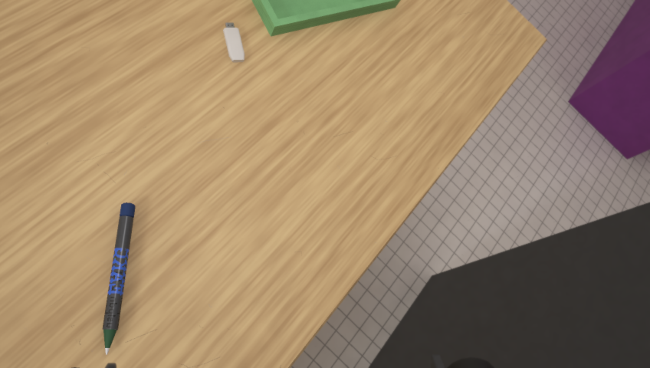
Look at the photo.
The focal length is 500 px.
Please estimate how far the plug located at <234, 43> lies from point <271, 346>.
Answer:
The direct distance between the plug located at <234, 43> and point <271, 346> works out to 27 centimetres.
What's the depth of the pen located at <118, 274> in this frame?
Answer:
Looking through the camera, the pen located at <118, 274> is about 36 centimetres away.
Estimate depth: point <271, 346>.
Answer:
Relative to the camera, point <271, 346> sits at a depth of 39 centimetres.
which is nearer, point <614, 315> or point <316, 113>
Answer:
Depth-wise, of point <614, 315> and point <316, 113>, the nearer is point <316, 113>.
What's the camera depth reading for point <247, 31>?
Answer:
In this image, the depth of point <247, 31> is roughly 48 centimetres.
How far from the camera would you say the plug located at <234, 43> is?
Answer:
In camera coordinates, the plug located at <234, 43> has a depth of 46 centimetres.
